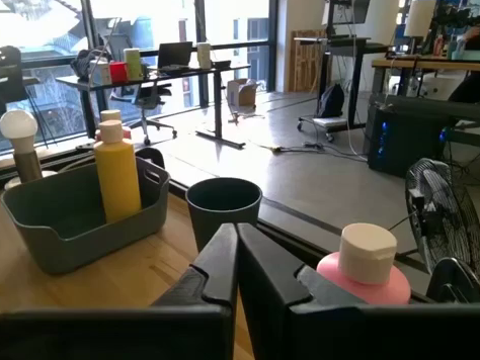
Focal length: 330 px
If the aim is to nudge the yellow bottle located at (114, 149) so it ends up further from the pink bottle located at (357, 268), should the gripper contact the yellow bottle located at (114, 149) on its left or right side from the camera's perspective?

Right

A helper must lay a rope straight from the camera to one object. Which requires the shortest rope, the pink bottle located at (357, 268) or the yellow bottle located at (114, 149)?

The pink bottle

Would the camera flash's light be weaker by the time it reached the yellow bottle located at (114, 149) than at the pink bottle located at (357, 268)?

Yes

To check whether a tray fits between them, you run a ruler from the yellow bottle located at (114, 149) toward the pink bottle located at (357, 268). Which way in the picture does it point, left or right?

Right

